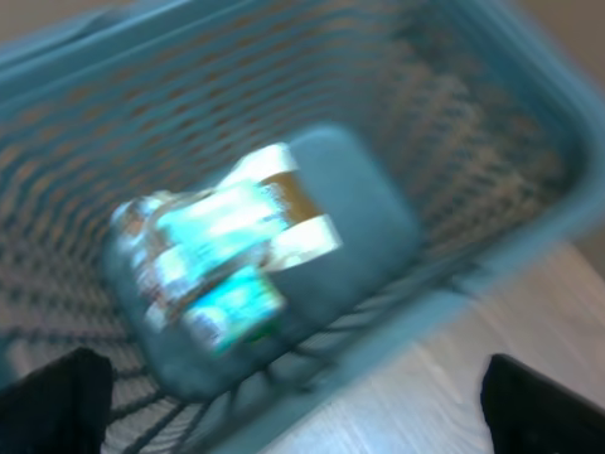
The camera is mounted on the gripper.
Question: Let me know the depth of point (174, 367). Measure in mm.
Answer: 444 millimeters, roughly.

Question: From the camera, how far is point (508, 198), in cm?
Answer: 35 centimeters from the camera.

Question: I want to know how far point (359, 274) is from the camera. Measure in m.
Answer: I'd estimate 0.50 meters.

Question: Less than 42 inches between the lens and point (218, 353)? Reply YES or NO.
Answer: YES.

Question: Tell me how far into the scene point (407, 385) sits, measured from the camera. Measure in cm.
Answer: I'd estimate 49 centimeters.

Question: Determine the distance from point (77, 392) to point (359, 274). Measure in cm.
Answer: 43 centimeters

